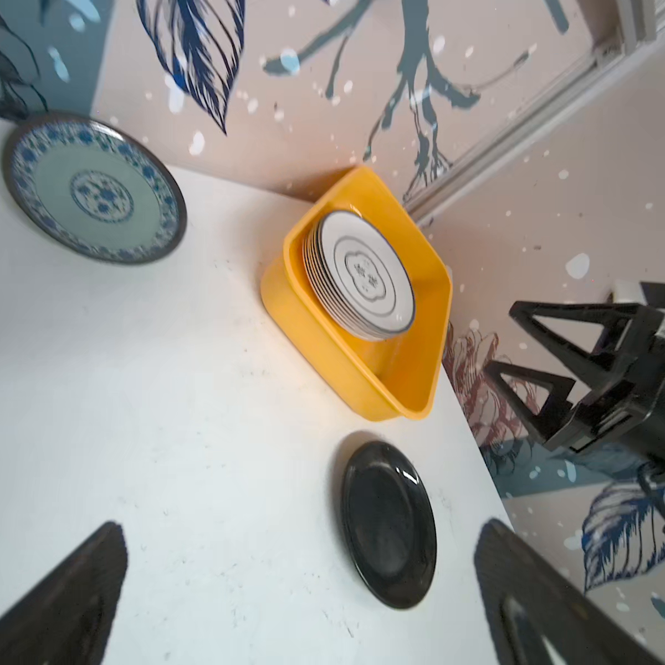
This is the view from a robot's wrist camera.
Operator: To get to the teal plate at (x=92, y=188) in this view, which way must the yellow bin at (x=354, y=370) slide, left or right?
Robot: left
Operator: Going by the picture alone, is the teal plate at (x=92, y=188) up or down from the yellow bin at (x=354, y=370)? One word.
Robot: up
